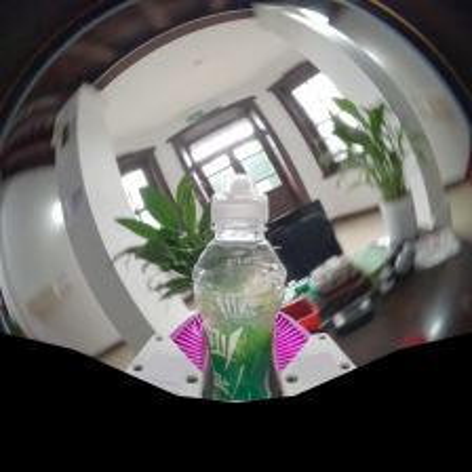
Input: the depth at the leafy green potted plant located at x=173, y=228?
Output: Roughly 517 millimeters
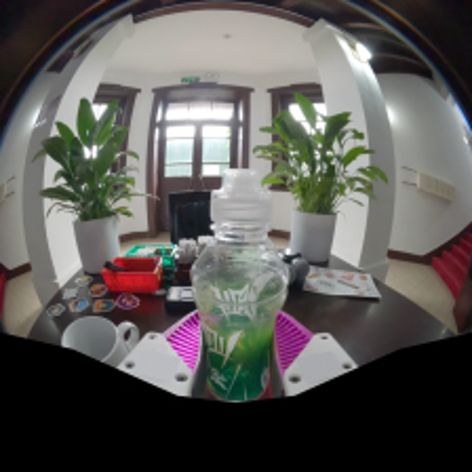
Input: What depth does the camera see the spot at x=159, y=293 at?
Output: Roughly 361 millimeters
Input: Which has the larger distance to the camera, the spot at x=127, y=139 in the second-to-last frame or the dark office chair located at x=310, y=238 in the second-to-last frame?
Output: The spot at x=127, y=139 in the second-to-last frame
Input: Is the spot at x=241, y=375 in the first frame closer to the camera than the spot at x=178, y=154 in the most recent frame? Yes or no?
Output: Yes
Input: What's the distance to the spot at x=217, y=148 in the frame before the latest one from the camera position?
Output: Roughly 3594 millimeters
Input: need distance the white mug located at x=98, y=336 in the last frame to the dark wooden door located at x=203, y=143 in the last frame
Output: Roughly 3824 millimeters
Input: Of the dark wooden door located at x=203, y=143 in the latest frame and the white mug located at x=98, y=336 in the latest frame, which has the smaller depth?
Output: The white mug
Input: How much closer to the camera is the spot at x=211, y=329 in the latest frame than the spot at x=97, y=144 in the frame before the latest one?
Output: 968 millimeters
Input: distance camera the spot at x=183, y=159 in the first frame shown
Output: Roughly 3386 millimeters
